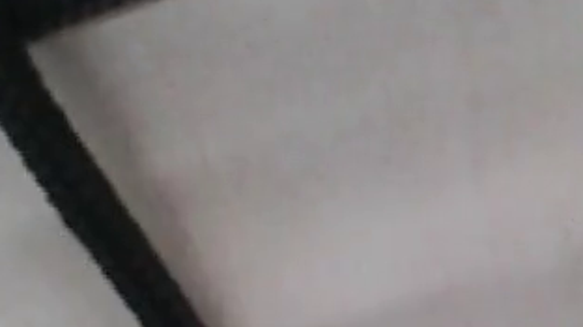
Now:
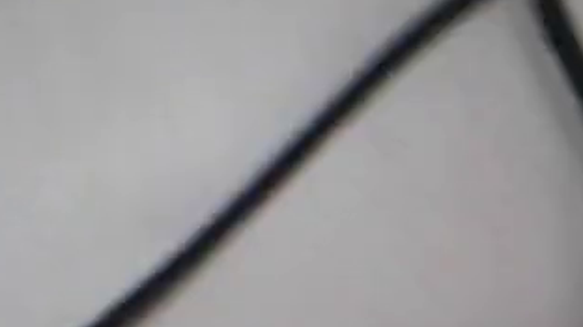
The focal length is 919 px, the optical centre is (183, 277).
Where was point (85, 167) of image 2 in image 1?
out of view
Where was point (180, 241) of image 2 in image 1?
out of view
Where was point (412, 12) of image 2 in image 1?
out of view
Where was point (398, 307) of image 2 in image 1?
out of view
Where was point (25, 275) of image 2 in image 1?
out of view
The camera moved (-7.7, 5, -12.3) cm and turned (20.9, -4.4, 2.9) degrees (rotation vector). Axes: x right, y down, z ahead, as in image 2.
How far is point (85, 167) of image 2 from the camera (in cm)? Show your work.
In image 1: out of view, so can't triangulate
Depth by eye ≈ 23.9 cm
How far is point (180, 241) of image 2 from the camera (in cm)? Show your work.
In image 1: out of view, so can't triangulate
Depth by eye ≈ 23.7 cm
